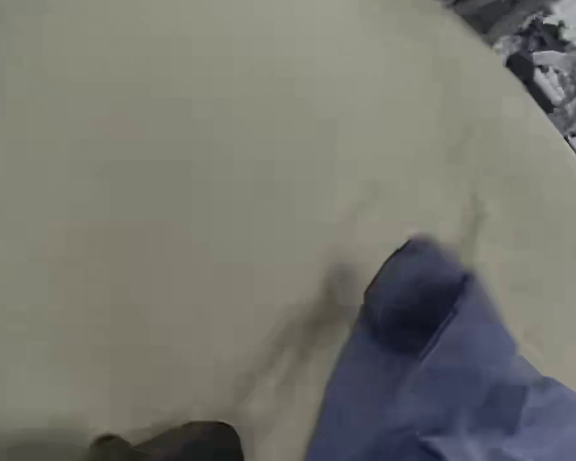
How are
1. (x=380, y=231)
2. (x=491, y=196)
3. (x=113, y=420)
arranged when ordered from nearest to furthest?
(x=113, y=420) < (x=380, y=231) < (x=491, y=196)

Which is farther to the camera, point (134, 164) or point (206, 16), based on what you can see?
point (206, 16)

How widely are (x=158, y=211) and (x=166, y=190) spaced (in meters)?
0.011

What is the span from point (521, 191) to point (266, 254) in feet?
1.073

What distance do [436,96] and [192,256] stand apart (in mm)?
322

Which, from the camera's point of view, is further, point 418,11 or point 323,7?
point 418,11

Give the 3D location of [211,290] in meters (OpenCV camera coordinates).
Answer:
(-0.028, 0.021, 0.132)

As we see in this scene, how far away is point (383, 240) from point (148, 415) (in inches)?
5.49

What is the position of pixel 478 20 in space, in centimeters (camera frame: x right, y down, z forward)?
(52.2, -67.0, 91.2)

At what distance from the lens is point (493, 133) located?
1.286 feet

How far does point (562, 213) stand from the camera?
0.398 m

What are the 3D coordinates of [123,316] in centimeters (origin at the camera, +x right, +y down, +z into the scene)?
(-5.5, 2.5, 11.3)

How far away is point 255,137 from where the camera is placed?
0.187m

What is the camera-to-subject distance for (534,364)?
0.196 meters

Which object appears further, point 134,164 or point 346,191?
point 346,191

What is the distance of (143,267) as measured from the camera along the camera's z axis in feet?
0.409

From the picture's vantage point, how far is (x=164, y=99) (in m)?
0.173

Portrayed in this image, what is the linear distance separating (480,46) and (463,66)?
0.351m

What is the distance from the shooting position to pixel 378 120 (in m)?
0.256

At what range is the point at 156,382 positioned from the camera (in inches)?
4.16

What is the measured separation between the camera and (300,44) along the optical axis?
26.8 centimetres

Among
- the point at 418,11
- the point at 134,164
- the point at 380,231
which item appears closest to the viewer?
the point at 134,164

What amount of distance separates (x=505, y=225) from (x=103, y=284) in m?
0.293
